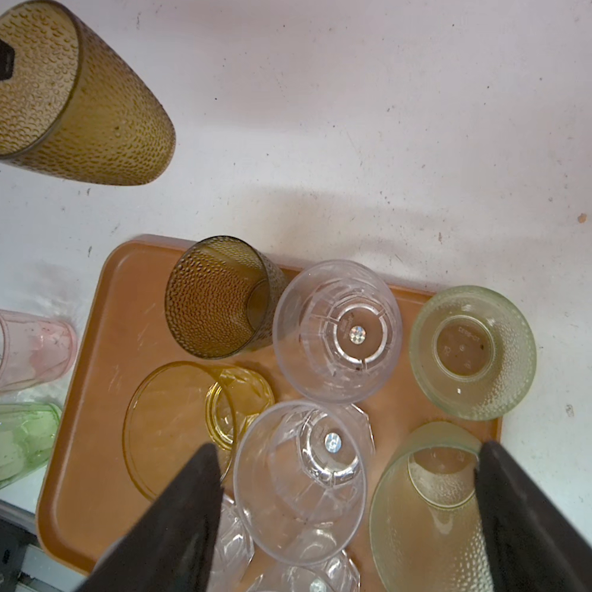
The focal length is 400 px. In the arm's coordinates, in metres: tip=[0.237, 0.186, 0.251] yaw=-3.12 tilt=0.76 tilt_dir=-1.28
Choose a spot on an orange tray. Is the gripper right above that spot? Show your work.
Orange tray: pixel (89, 507)
Spot straight below the gripper: (411, 384)
Error right in the picture ≈ -0.293 m
Error up in the picture ≈ -0.103 m
Picture right, in the arm's axes = (cos(yaw), sin(yaw)) = (cos(-3.12), sin(-3.12)) = (-1.000, -0.022)
Picture up, in the arm's axes = (-sin(yaw), cos(yaw)) = (0.022, -1.000)
Move = error right × picture right + error up × picture up = -0.293 × (-1.000, -0.022) + (-0.103) × (0.022, -1.000) = (0.291, 0.109) m
Target = tip + move = (0.237, 0.186) + (0.291, 0.109) = (0.528, 0.295) m
Length of the move = √(0.291² + 0.109²) = 0.311 m
Lined up (within 0.02 m)? 0.311 ≥ 0.02, so no
